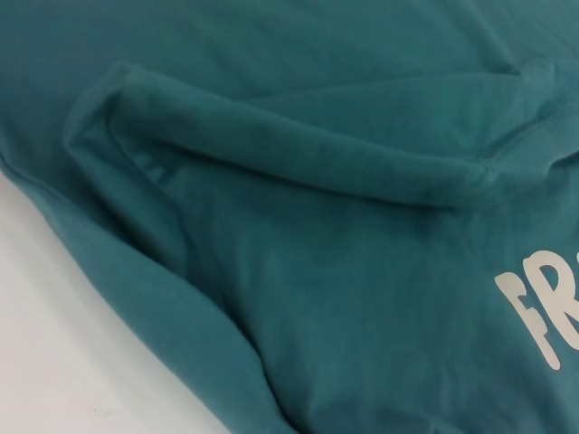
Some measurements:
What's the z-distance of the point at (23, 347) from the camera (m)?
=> 0.186 metres
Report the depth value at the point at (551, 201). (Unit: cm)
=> 31.3 centimetres
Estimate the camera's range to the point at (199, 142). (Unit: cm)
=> 24.1 centimetres
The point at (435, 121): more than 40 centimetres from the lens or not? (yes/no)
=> No
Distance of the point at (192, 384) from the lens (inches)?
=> 7.9 inches
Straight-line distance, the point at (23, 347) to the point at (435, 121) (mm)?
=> 232 millimetres
